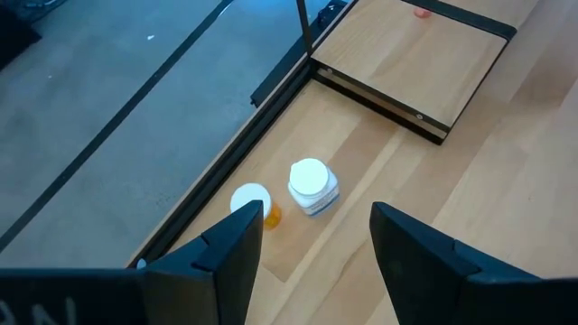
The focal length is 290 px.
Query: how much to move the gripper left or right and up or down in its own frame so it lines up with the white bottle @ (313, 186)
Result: 1.1 cm to the right and 6.3 cm down
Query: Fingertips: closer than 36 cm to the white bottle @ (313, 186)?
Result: Yes
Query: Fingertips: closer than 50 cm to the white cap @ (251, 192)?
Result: Yes
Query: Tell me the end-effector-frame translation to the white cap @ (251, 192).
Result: 5.4 cm to the left, 8.0 cm down and 19.0 cm forward
